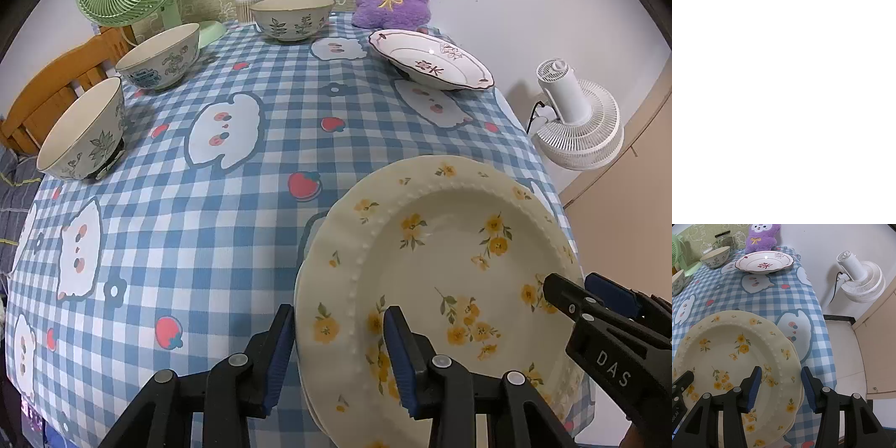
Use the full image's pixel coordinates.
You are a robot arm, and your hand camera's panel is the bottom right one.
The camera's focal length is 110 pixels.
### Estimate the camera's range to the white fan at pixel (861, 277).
~0.36 m

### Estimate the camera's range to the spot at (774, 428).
~0.08 m

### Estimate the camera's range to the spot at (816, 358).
~0.17 m

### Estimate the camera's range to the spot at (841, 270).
~0.53 m

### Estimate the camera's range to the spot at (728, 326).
~0.13 m

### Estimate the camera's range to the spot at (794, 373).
~0.11 m

